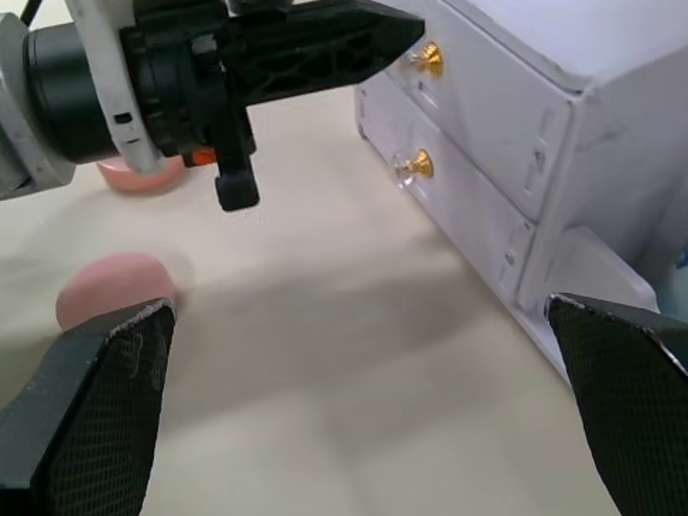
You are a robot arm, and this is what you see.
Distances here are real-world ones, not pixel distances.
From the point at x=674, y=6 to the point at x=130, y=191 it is 0.271 m.
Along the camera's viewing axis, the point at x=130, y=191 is 0.318 m out.
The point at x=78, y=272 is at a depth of 0.261 m.
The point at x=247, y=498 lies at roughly 0.201 m from the camera.
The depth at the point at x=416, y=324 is 0.251 m.
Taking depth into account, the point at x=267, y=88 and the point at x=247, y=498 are 0.147 m apart.
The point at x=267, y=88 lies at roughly 0.186 m from the camera.
